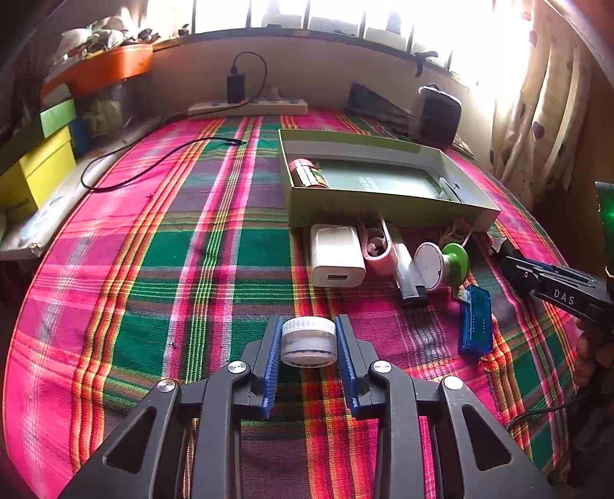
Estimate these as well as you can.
| the plaid cloth distance to camera | 14.4 cm |
| more remote of the white charger at (x=337, y=264) and the small white-lidded jar | the white charger |
| the white charger at (x=337, y=264) est. width | 3.2 cm |
